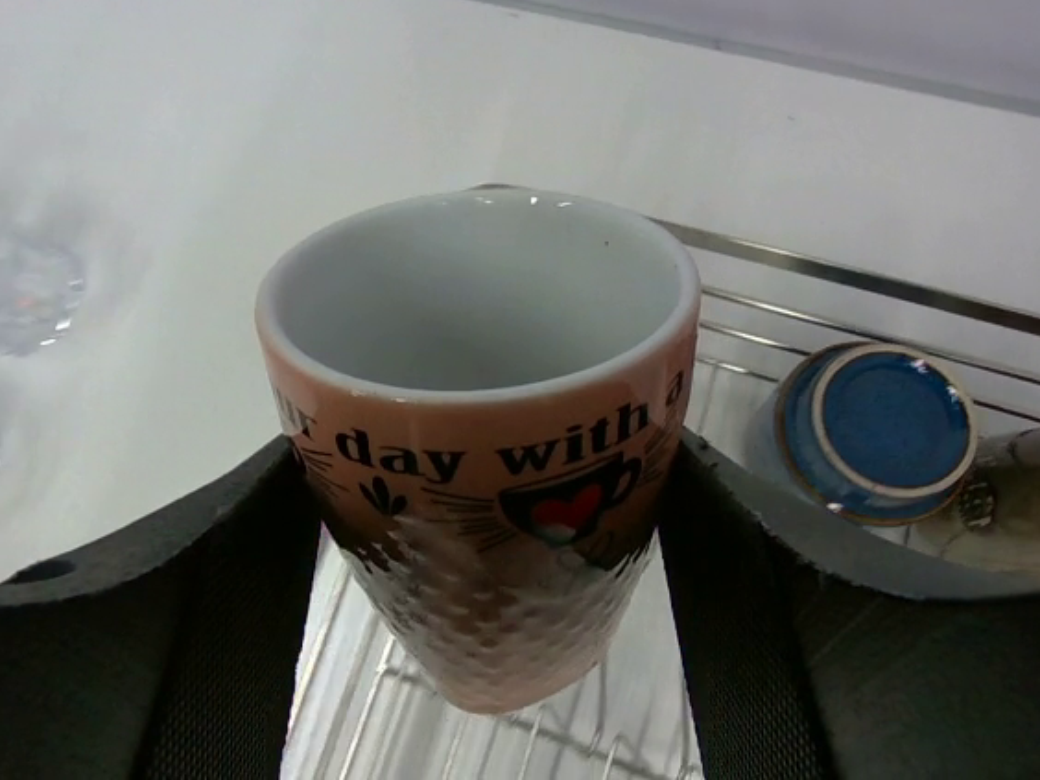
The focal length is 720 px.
**In the wrist camera's frame, what's the left/right, up/down and forward/back translation from the salmon-orange mug at (478, 351) to the dish rack at (367, 714)? Measure in mm.**
Left: 54 millimeters, down: 166 millimeters and forward: 170 millimeters

**The gripper's maximum opening is 36 millimeters. Is the salmon-orange mug too wide to go between the fingers? Write 1 for yes and 0 for no.**
1

